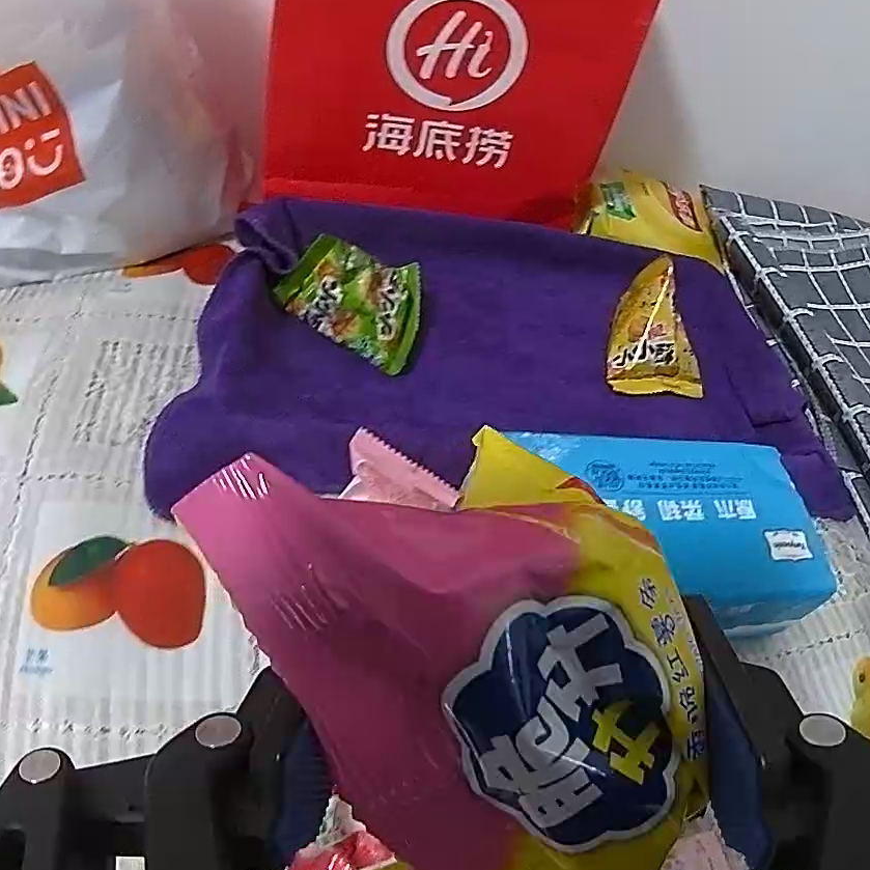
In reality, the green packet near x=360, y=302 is two inches wide.
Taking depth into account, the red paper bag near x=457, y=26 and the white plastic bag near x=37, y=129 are ten inches apart.
